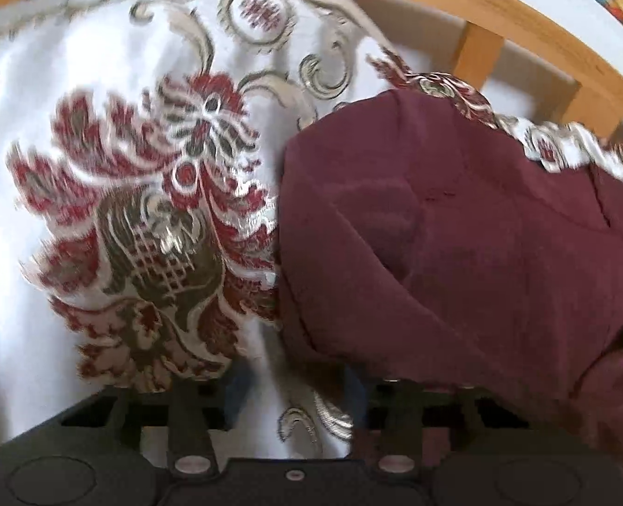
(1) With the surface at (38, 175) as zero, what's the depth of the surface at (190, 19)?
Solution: 7.3 centimeters
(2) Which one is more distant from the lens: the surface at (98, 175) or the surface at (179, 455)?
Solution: The surface at (98, 175)
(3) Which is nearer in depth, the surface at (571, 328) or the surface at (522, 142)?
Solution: The surface at (571, 328)
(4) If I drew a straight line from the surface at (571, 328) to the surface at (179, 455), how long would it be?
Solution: 28.6 centimeters
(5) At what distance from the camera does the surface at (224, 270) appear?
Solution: 18.0 centimeters
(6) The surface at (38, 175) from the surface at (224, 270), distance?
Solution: 10.8 centimeters
